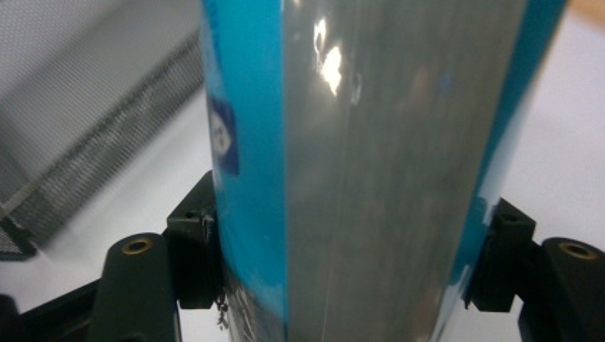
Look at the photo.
Query: I need the depth offset of the spot at (542, 80) relative to the spot at (190, 244), please. Give it in mm.
Result: 195
Query: does the spot at (24, 214) sit closer to the lens than the spot at (600, 171) does
Result: yes
Query: In this picture, how far from the camera is the spot at (87, 87) (mm)?
Result: 288
Query: What is the depth value of the spot at (604, 123) (mm)?
Result: 243
